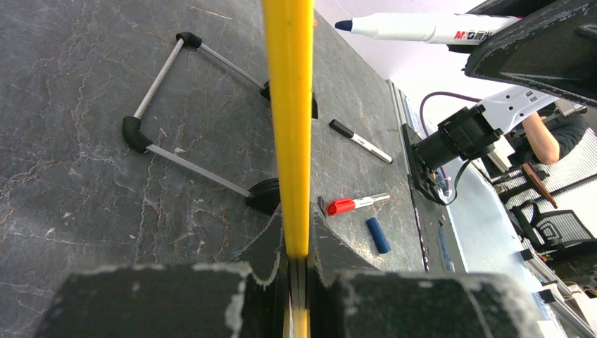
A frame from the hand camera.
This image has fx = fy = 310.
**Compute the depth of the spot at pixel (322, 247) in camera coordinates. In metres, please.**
Roughly 0.092 metres.

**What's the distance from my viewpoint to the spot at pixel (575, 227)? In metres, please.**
Roughly 2.226 metres.

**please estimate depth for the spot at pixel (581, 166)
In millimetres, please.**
I'd say 2940 millimetres.

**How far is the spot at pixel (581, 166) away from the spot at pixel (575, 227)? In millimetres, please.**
Looks like 1104 millimetres.

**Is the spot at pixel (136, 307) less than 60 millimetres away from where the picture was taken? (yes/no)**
yes

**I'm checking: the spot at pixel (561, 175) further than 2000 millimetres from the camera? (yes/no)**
yes

